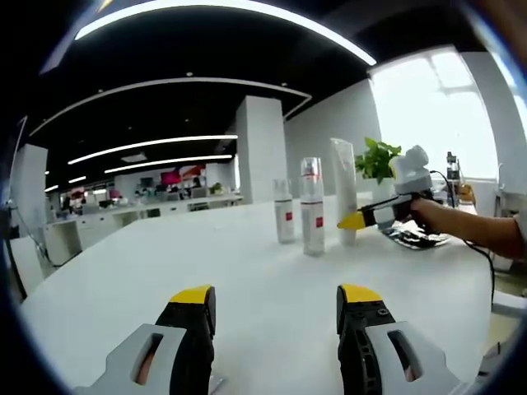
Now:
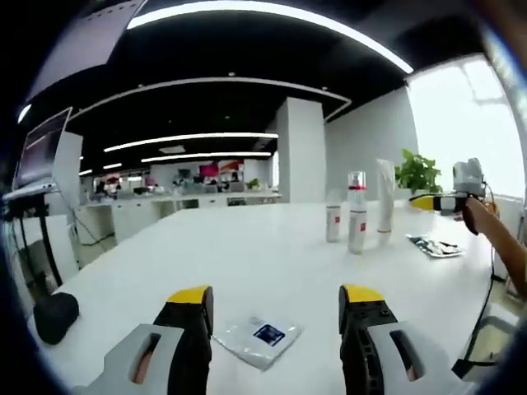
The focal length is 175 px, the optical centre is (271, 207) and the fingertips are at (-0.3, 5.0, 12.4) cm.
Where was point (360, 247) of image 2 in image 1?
[320, 246]
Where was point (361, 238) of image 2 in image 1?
[320, 236]
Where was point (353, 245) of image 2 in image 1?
[310, 245]
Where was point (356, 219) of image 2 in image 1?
[309, 212]
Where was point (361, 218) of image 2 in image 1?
[315, 211]
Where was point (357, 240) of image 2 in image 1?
[315, 239]
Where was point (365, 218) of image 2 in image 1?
[321, 211]
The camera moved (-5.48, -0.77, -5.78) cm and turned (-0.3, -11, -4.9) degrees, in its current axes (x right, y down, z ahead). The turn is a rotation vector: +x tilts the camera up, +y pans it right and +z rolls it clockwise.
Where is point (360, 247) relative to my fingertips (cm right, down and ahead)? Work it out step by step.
Same point in image 1: (320, 246)
Lens distortion: too large to triangulate
Depth by eye ≈ 30.2 cm
Right of the camera ≈ 17.1 cm
Down from the camera ≈ 7.7 cm
From the fingertips = (right, down, depth) − fingertips = (17.1, 7.7, 30.2) − (-0.3, 5.0, 12.4) = (17.4, 2.7, 17.8) cm
Would the fingertips close on that exact spot? no
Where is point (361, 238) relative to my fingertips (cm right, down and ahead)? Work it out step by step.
Same point in image 1: (320, 236)
Lens distortion: too large to triangulate
Depth by eye ≈ 29.9 cm
Right of the camera ≈ 17.2 cm
Down from the camera ≈ 5.8 cm
From the fingertips = (right, down, depth) − fingertips = (17.2, 5.8, 29.9) − (-0.3, 5.0, 12.4) = (17.5, 0.8, 17.5) cm
Would the fingertips close on that exact spot? no
